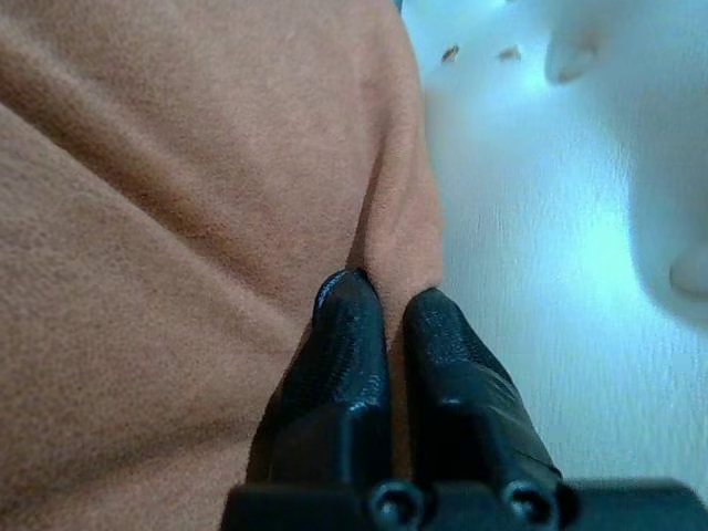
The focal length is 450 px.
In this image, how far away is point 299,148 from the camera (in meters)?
0.087

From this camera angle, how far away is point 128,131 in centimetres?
6.1

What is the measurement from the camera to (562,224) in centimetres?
15.8

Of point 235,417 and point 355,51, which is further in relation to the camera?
point 355,51

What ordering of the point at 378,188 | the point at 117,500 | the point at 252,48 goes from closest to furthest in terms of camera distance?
the point at 117,500 → the point at 252,48 → the point at 378,188

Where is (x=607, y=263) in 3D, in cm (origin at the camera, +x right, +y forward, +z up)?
(7.8, 13.8, -0.1)

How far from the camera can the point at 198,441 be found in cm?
6.5

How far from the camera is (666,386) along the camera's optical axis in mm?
107

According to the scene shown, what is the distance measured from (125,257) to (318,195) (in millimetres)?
41

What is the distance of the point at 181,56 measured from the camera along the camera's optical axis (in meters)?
0.068

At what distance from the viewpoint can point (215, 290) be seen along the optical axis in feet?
0.228

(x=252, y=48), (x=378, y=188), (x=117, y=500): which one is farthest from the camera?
(x=378, y=188)

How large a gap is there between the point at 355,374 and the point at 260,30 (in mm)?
67

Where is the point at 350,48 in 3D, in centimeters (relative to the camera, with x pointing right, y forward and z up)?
(-0.1, 11.6, 5.5)

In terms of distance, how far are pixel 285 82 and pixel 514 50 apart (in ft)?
0.759

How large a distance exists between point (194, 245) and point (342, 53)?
0.069m

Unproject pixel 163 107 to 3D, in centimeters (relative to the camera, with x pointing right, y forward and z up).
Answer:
(-2.8, 6.5, 2.2)

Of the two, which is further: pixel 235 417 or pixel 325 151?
pixel 325 151

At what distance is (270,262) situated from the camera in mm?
79

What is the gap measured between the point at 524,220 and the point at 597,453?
8.8 cm

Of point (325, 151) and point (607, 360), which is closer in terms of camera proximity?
point (325, 151)

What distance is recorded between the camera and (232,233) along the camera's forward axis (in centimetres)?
7.2
